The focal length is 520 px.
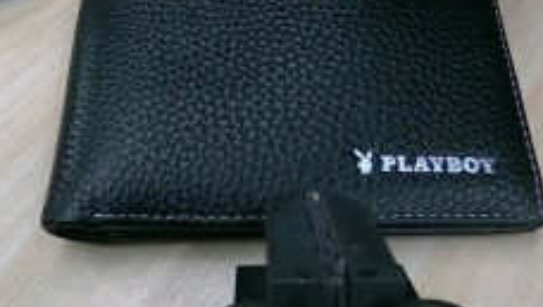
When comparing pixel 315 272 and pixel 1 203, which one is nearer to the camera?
pixel 315 272

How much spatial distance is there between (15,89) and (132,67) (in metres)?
0.041

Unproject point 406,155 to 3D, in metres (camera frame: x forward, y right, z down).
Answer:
(0.122, 0.032, 0.001)

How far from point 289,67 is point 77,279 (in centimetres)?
7.3

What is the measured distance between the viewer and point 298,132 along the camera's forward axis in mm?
124

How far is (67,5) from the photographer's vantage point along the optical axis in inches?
6.41

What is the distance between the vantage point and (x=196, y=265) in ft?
0.400

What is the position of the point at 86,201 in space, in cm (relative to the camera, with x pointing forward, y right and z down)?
(11.4, -4.1, 1.1)

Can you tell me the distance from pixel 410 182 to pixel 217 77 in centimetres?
5.3

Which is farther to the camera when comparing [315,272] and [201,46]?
[201,46]

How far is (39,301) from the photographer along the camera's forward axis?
0.386 feet

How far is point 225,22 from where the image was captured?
0.139m

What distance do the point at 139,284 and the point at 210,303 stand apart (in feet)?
0.058

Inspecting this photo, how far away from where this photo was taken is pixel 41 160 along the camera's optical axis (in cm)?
13.6

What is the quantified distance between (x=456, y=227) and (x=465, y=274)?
1.3cm

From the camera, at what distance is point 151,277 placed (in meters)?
0.120

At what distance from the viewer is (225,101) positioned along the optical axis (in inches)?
5.01

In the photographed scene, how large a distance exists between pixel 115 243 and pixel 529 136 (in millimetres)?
105

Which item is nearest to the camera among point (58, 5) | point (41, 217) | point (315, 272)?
point (315, 272)

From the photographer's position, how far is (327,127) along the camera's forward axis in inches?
4.92

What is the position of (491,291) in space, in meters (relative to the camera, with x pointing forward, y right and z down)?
(0.119, 0.052, 0.032)

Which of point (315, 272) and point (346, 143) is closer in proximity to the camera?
point (315, 272)

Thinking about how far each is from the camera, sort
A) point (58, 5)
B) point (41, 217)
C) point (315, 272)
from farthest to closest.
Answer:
point (58, 5) > point (41, 217) > point (315, 272)
